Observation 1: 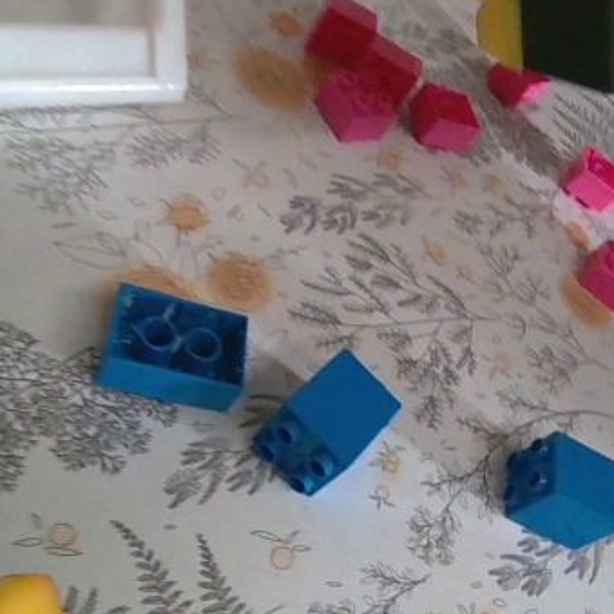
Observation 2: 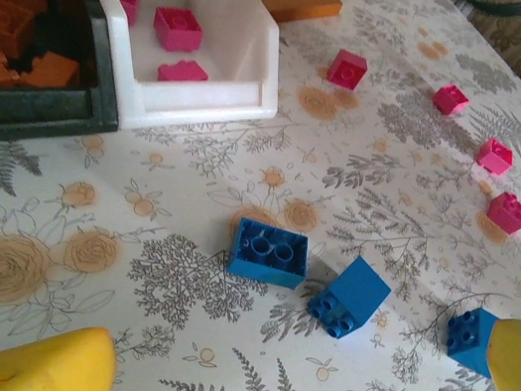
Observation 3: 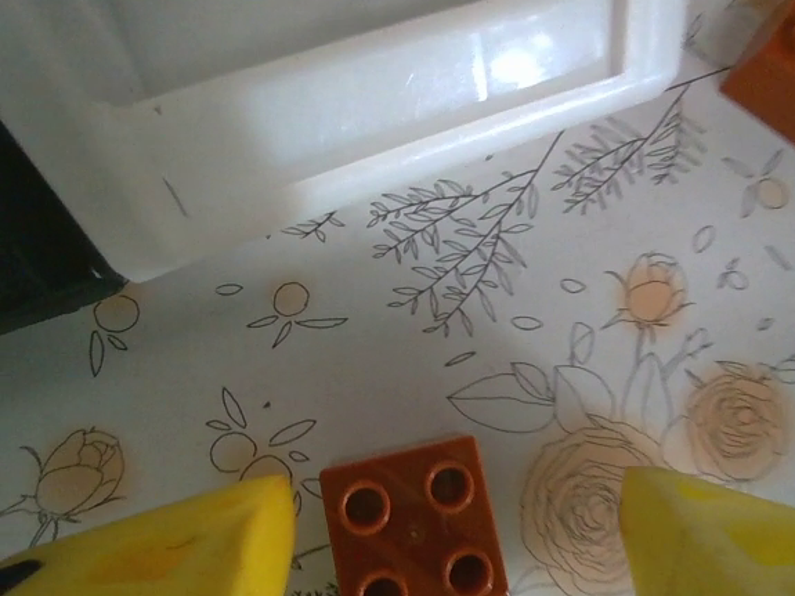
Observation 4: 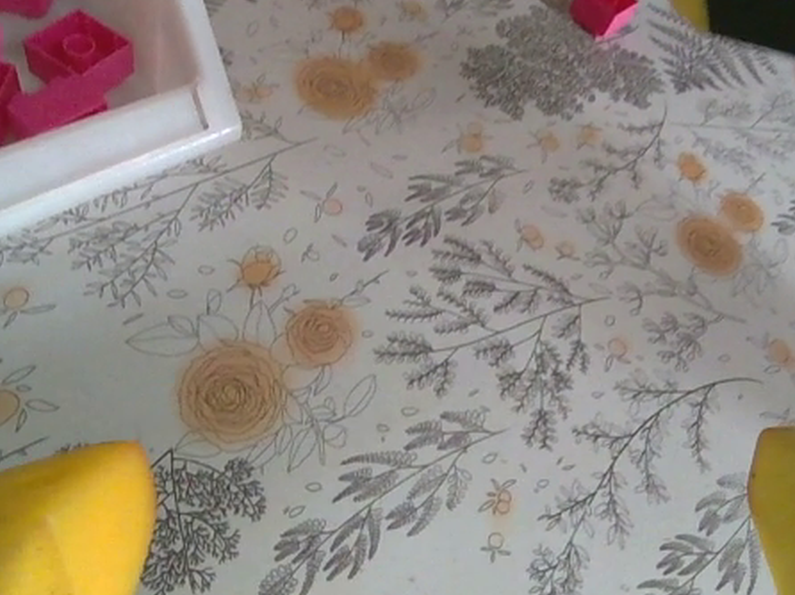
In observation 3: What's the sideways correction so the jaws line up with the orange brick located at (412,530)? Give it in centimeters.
0.8 centimeters left.

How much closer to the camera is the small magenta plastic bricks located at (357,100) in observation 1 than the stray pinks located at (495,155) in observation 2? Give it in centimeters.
6.9 centimeters.

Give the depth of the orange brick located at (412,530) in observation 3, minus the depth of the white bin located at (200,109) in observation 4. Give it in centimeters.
-18.0 centimeters.

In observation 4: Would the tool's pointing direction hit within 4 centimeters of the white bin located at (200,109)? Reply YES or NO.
NO.

